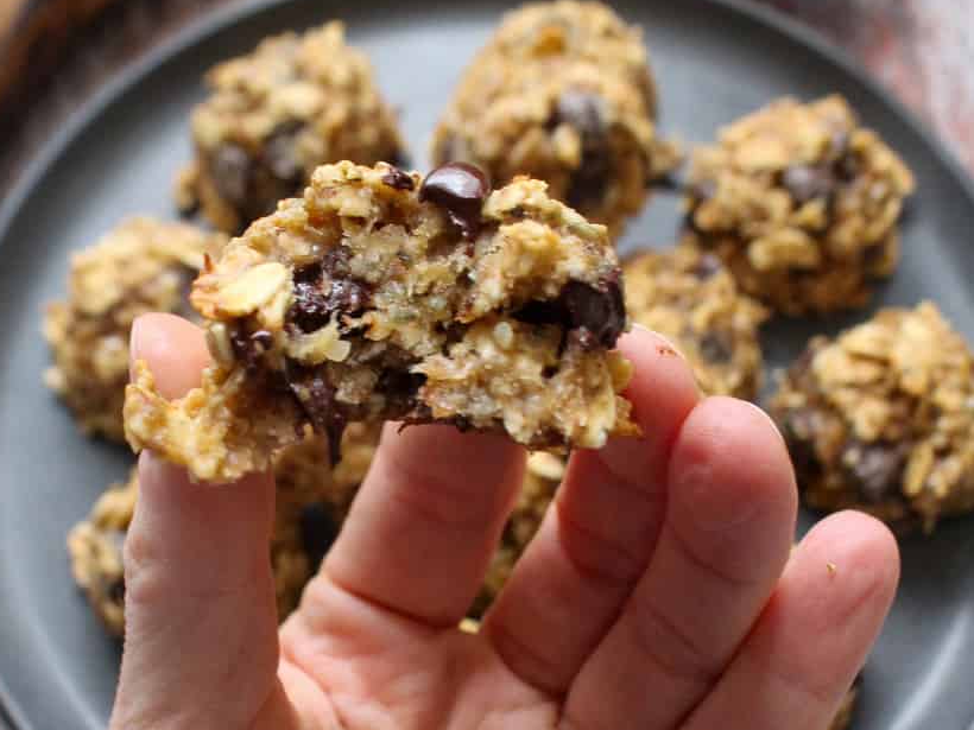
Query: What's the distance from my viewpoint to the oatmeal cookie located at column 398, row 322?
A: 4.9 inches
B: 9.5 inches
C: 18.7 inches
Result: B
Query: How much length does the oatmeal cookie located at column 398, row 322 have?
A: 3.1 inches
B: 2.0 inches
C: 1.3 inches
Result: B
